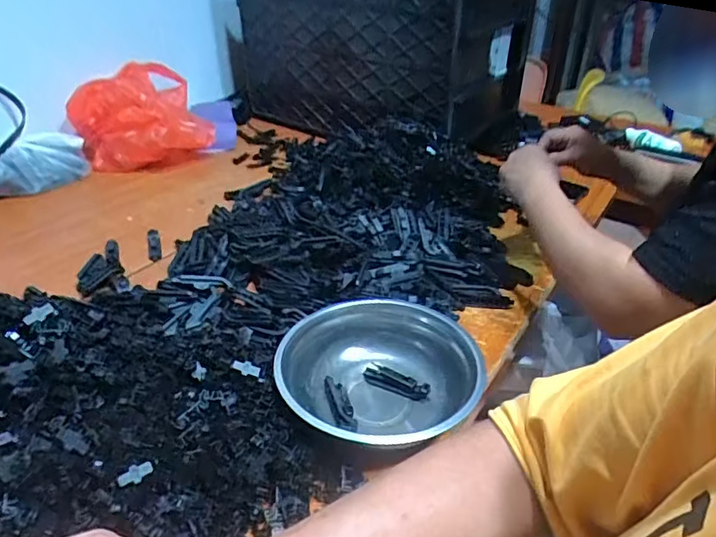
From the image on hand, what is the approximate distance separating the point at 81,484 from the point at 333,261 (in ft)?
1.382

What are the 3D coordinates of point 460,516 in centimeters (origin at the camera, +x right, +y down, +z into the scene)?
(6.0, 14.4, 30.6)

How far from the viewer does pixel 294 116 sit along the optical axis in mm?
1354

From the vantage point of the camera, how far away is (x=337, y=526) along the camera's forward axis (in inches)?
11.47

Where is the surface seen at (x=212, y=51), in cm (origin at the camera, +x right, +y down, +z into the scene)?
(-39.9, -59.5, 143.9)

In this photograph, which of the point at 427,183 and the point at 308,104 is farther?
the point at 308,104

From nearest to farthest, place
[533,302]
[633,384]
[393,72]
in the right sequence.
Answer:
[633,384]
[533,302]
[393,72]

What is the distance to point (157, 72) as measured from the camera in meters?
1.240

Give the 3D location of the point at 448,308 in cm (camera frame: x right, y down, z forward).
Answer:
(11.8, 5.2, 68.8)

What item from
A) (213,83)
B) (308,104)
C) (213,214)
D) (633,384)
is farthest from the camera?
(213,83)

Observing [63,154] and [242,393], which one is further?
[63,154]

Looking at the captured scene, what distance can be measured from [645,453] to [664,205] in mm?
949

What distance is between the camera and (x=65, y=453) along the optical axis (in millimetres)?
411

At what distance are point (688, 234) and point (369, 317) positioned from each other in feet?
1.091

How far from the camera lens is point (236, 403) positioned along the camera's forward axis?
19.40 inches

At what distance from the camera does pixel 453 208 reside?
0.917 m

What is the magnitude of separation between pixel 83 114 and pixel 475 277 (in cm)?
83.3

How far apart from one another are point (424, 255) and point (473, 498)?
0.476m

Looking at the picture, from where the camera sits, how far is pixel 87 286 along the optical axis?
0.713 metres

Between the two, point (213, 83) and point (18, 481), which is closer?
point (18, 481)

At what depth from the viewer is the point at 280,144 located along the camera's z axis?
1.242 meters

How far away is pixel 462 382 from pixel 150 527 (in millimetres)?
316

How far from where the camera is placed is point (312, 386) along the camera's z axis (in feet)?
1.858
